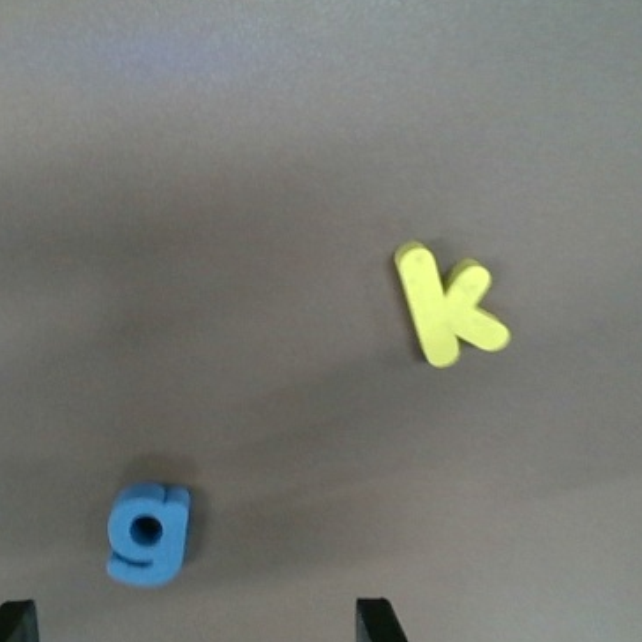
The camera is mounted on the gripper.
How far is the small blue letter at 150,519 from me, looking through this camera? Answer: 20.9 cm
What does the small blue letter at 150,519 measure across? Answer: 2.3 cm
